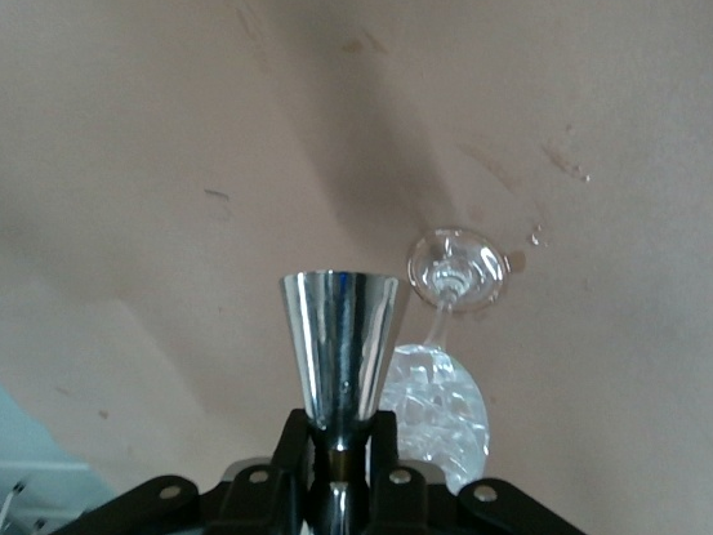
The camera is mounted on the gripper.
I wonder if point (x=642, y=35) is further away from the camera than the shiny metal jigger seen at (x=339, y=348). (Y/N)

Y

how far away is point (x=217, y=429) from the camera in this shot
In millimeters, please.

576

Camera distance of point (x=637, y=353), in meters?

0.339

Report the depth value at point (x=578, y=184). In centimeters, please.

28.8

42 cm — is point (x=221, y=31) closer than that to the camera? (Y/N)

Y

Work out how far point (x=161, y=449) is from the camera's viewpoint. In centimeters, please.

64.5

